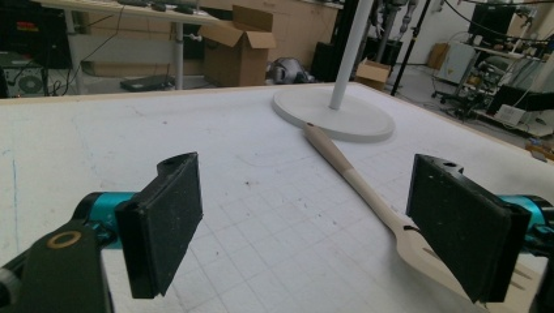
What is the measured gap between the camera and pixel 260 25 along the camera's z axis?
2321mm

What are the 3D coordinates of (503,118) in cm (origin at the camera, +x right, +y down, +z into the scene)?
(226.6, -38.6, 281.3)

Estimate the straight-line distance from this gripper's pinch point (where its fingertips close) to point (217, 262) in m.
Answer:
0.12

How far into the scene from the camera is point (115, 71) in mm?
2258

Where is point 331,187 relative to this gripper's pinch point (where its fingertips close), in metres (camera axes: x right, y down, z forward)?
(0.047, 0.025, 0.184)

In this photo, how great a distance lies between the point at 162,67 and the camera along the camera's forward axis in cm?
222.9

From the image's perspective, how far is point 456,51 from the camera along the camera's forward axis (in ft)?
11.99

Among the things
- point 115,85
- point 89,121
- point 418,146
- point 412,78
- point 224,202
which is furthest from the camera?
point 412,78

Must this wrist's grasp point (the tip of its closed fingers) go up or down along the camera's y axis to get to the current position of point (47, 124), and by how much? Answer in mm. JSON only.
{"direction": "up", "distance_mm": 43}

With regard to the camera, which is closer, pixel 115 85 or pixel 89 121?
pixel 89 121

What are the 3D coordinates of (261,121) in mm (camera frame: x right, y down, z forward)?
(-22, -50, 413)

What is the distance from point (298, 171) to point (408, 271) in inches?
5.64

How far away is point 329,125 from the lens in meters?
0.41

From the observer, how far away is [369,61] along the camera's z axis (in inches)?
111.75

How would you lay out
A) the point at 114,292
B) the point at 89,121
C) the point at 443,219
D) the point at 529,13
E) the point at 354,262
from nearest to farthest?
the point at 443,219 < the point at 114,292 < the point at 354,262 < the point at 89,121 < the point at 529,13

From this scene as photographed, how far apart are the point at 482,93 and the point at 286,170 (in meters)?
3.70

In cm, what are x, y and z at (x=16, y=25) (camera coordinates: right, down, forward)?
(-167.0, -84.1, 180.9)

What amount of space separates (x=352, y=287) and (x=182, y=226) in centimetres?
15.3

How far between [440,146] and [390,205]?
9.00 inches

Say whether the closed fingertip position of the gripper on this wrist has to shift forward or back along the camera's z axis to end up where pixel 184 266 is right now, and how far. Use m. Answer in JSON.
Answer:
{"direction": "forward", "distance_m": 0.073}

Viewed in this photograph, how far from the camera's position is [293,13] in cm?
292.2

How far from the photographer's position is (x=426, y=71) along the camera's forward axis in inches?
179.40

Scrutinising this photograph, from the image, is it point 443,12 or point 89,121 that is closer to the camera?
point 89,121

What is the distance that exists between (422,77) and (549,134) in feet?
6.48

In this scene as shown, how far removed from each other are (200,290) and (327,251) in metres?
0.10

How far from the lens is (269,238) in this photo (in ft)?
0.72
